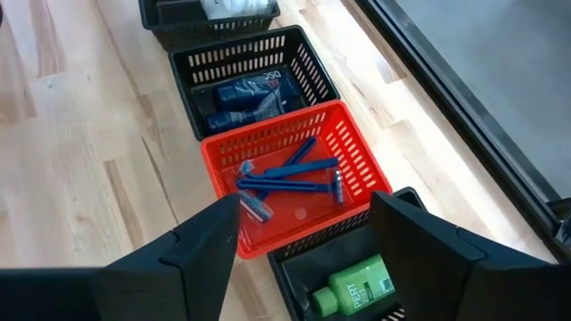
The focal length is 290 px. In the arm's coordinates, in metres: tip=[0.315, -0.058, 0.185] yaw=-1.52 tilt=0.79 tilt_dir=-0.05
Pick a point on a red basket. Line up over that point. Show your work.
Red basket: at (357, 155)
Spot straight below the gripper: (280, 257)
Offset right in the image ≈ 0.079 m
Offset up in the image ≈ 0.101 m
Image right, in the arm's axes = (cos(yaw), sin(yaw)) = (cos(-1.52), sin(-1.52)) = (0.051, -0.999)
Image up, in the arm's axes = (-sin(yaw), cos(yaw)) = (0.999, 0.051)
Move = offset right × image right + offset up × image up = 0.079 × (0.051, -0.999) + 0.101 × (0.999, 0.051) = (0.105, -0.074) m
Target = tip + move = (0.315, -0.058) + (0.105, -0.074) = (0.420, -0.132) m
Distance to move = √(0.105² + (-0.074)²) = 0.128 m
Lined up before moving (within 0.02 m)? 0.128 ≥ 0.02, so no
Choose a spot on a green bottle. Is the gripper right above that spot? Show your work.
Green bottle: at (352, 290)
Spot straight below the gripper: (280, 257)
Offset right in the image ≈ 0.068 m
Offset up in the image ≈ -0.026 m
Image right, in the arm's axes = (cos(yaw), sin(yaw)) = (cos(-1.52), sin(-1.52)) = (0.051, -0.999)
Image up, in the arm's axes = (-sin(yaw), cos(yaw)) = (0.999, 0.051)
Move = offset right × image right + offset up × image up = 0.068 × (0.051, -0.999) + (-0.026) × (0.999, 0.051) = (-0.023, -0.069) m
Target = tip + move = (0.315, -0.058) + (-0.023, -0.069) = (0.292, -0.127) m
Distance to move = √((-0.023)² + (-0.069)²) = 0.073 m
Lined up (within 0.02 m)? 0.073 ≥ 0.02, so no
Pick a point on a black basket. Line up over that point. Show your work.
Black basket: at (308, 66)
Spot straight below the gripper: (280, 257)
Offset right in the image ≈ 0.032 m
Offset up in the image ≈ 0.213 m
Image right, in the arm's axes = (cos(yaw), sin(yaw)) = (cos(-1.52), sin(-1.52)) = (0.051, -0.999)
Image up, in the arm's axes = (-sin(yaw), cos(yaw)) = (0.999, 0.051)
Move = offset right × image right + offset up × image up = 0.032 × (0.051, -0.999) + 0.213 × (0.999, 0.051) = (0.214, -0.021) m
Target = tip + move = (0.315, -0.058) + (0.214, -0.021) = (0.529, -0.079) m
Distance to move = √(0.214² + (-0.021)²) = 0.215 m
Lined up before moving (within 0.02 m)? 0.215 ≥ 0.02, so no
